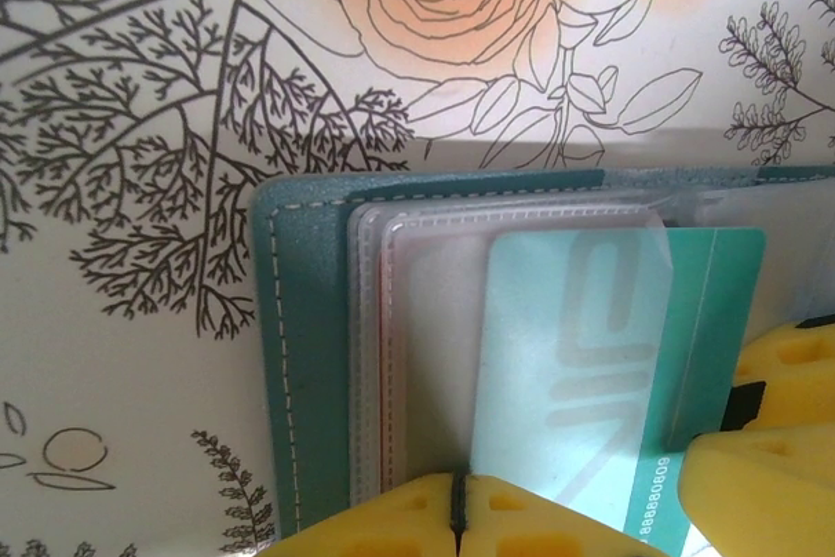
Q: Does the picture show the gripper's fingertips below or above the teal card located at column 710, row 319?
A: below
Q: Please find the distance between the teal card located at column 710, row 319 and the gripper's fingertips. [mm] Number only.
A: 56
